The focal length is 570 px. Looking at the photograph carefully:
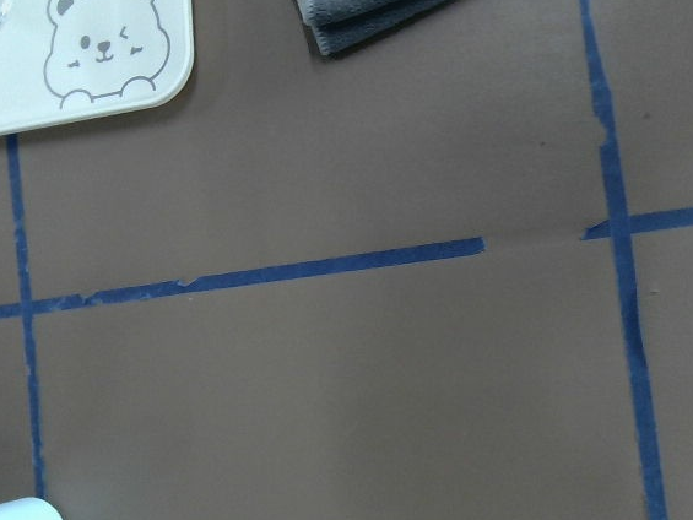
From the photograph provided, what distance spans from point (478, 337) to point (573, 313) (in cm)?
5.3

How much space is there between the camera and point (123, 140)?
1.296 feet

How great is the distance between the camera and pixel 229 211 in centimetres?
37.2

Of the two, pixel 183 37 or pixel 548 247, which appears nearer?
pixel 548 247

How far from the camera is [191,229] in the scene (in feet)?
1.241

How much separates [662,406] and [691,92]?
168 millimetres

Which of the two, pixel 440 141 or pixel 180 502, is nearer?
pixel 440 141

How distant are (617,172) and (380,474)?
219 millimetres

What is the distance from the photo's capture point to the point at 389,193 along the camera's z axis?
1.129 ft

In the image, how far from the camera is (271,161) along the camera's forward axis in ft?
1.198

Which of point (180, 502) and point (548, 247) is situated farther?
point (180, 502)

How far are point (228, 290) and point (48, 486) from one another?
0.648 feet

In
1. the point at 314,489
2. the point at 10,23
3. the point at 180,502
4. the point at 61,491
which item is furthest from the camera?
the point at 10,23

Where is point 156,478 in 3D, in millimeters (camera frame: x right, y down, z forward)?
(-127, 147, 378)

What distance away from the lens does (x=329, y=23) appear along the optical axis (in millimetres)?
345

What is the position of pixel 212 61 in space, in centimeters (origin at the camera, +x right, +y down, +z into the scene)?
(-8.9, -13.2, 38.0)

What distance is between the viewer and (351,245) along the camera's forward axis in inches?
13.74

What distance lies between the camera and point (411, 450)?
1.096 ft

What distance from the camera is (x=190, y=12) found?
377 millimetres

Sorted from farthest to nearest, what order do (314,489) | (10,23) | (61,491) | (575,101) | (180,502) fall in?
(10,23)
(61,491)
(180,502)
(314,489)
(575,101)

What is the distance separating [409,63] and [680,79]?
14.8 cm

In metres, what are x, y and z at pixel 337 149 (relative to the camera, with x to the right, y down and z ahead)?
(-0.005, -0.069, 0.354)

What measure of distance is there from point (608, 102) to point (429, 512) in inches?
9.99
